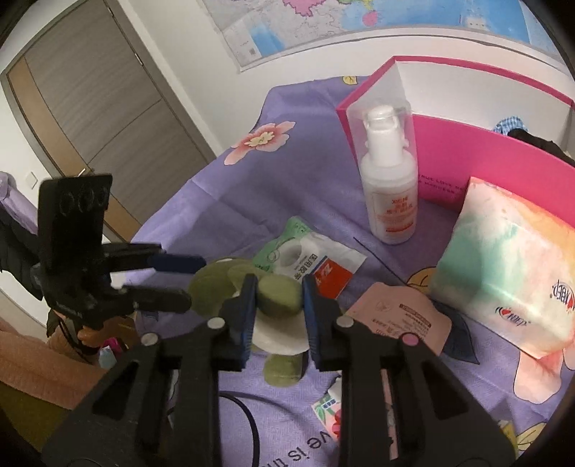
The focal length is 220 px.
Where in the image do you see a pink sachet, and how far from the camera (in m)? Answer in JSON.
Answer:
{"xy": [399, 316], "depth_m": 0.112}

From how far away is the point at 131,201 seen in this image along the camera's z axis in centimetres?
115.2

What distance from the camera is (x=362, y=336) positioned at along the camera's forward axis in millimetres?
66

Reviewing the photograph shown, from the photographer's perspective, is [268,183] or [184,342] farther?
[268,183]

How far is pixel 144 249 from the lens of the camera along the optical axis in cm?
19.3

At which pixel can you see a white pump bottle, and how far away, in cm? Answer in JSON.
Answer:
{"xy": [389, 187], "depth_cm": 13.2}

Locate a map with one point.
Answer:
(323, 25)

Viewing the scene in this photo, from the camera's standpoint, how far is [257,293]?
105 millimetres

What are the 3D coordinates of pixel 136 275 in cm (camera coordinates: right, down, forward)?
(-24.0, 8.5, 31.0)

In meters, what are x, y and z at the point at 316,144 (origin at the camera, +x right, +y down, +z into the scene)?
(0.060, -0.131, 0.337)

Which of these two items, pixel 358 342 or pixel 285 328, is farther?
pixel 285 328

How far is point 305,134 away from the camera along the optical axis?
37.5 cm

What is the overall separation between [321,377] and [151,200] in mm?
1426

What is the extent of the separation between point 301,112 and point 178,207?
0.34m

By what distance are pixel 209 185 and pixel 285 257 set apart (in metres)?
0.26

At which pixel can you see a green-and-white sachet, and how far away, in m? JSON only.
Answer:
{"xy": [308, 259], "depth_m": 0.188}

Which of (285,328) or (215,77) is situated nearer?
(285,328)

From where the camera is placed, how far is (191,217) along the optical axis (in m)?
0.35

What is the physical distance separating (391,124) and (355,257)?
108mm

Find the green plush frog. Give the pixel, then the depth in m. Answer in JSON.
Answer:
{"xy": [278, 294], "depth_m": 0.105}

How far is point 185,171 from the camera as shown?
4.381 feet

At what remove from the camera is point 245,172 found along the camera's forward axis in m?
0.36

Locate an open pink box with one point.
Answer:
(484, 161)
